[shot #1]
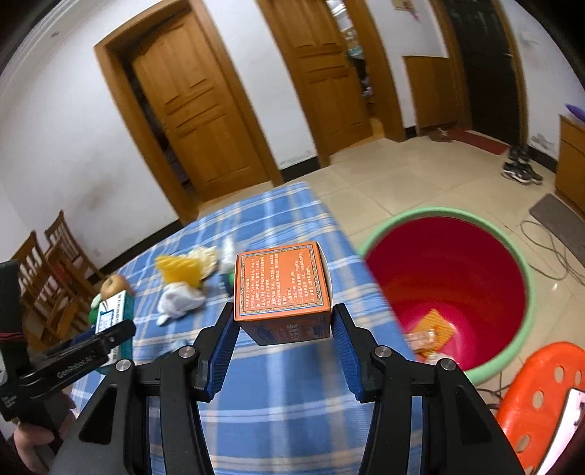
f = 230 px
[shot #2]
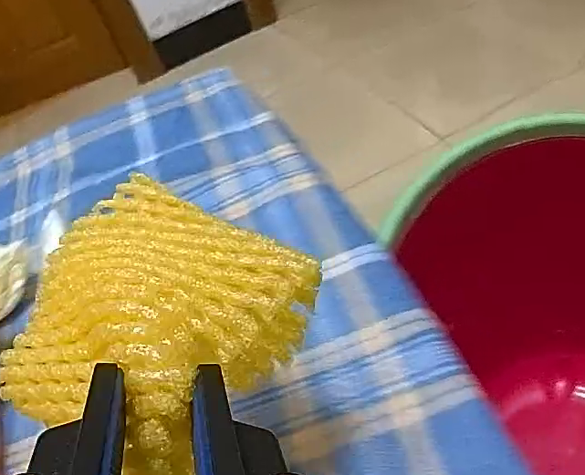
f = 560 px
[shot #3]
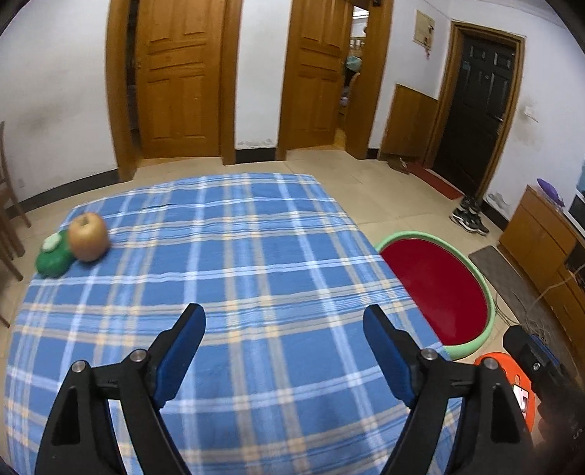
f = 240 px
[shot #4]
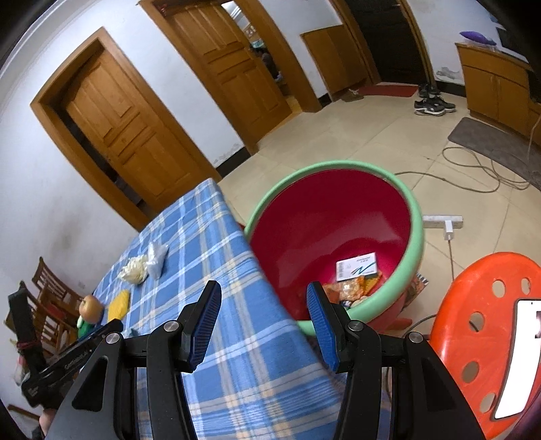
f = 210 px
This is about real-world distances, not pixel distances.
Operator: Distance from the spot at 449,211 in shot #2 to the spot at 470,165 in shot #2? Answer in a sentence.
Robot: The spot at 470,165 in shot #2 and the spot at 449,211 in shot #2 sit about 0.03 metres from each other.
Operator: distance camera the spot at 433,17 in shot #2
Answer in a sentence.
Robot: The distance between the lens and the spot at 433,17 in shot #2 is 1.65 metres.
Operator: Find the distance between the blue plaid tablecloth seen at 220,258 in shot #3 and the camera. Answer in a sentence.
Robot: The blue plaid tablecloth seen at 220,258 in shot #3 lies at roughly 0.29 metres from the camera.
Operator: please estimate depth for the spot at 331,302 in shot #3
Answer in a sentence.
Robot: Looking through the camera, the spot at 331,302 in shot #3 is about 0.26 metres away.
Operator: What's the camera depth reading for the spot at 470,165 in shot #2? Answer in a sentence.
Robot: In camera coordinates, the spot at 470,165 in shot #2 has a depth of 0.33 metres.
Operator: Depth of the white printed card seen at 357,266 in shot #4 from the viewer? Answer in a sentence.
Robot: Looking through the camera, the white printed card seen at 357,266 in shot #4 is about 0.40 metres away.
